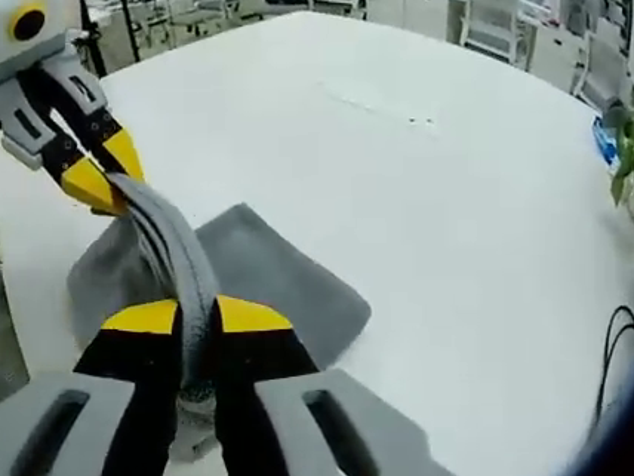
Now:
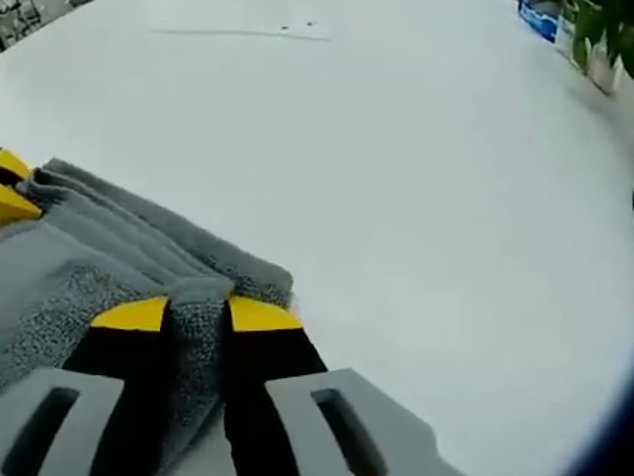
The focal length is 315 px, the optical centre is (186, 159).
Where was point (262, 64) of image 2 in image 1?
[392, 148]
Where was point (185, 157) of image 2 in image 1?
[343, 205]
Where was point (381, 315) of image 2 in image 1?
[426, 313]
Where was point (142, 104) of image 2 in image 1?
[313, 158]
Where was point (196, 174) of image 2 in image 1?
[349, 217]
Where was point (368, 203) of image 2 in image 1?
[434, 257]
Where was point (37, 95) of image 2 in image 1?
[218, 119]
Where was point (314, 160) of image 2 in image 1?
[413, 226]
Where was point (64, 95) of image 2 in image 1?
[245, 128]
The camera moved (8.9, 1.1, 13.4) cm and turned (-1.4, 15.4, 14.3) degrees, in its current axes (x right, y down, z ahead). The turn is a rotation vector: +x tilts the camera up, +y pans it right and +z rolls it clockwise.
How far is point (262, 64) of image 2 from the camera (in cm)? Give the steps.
Same point in image 1: (392, 148)
Lens distortion: too large to triangulate
Estimated depth ≈ 28.6 cm
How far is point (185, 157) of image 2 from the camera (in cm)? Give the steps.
Same point in image 1: (343, 205)
Lens distortion: too large to triangulate
Estimated depth ≈ 21.0 cm
